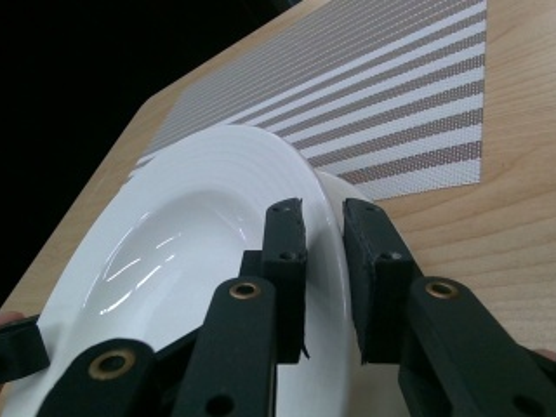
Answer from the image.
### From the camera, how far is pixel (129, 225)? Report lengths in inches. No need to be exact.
8 in

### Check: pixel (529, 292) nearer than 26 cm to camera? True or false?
true

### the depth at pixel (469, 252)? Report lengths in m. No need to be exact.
0.15 m

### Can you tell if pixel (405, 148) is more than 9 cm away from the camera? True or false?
true

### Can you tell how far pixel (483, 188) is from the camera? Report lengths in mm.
163 mm

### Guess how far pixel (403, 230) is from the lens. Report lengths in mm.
179 mm

